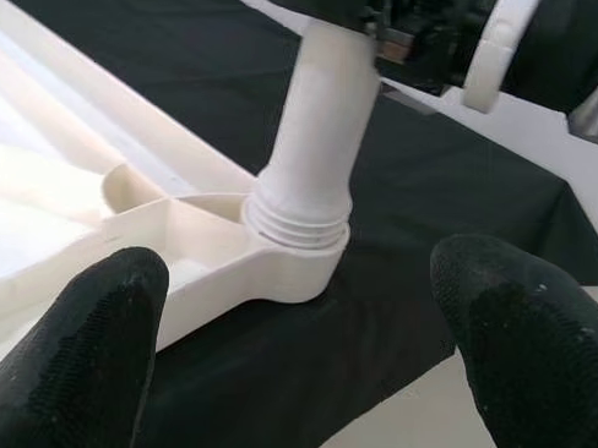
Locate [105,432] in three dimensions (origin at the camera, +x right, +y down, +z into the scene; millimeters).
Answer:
(-26, 28, 67)

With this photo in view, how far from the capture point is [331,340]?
0.307 meters

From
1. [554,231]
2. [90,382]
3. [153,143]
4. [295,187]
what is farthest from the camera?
[554,231]

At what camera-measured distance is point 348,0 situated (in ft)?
0.537

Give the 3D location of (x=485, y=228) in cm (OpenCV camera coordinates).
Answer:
(15.1, 0.3, 41.4)

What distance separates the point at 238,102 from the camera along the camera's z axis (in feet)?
1.636

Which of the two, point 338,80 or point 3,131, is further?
point 3,131

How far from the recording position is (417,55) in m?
0.168

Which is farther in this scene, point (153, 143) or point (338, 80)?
point (153, 143)

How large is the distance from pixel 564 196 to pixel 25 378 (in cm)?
52.0

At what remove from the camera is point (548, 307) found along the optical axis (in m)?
0.073

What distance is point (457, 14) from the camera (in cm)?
15.6

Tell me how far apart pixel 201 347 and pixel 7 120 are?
0.669ft

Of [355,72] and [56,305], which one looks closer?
[56,305]

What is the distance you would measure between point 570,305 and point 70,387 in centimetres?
6.8

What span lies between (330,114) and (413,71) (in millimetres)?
51

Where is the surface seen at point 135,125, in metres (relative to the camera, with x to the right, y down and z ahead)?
(-0.116, -0.070, 0.344)

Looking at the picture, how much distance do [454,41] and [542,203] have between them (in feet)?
1.172

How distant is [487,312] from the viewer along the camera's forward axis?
8.4 cm

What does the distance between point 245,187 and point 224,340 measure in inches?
3.54

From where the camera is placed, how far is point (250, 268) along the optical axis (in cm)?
26.0

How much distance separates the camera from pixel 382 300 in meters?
0.333

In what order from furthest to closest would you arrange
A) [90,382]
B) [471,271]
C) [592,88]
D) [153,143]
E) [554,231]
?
[554,231] > [153,143] > [592,88] > [471,271] > [90,382]
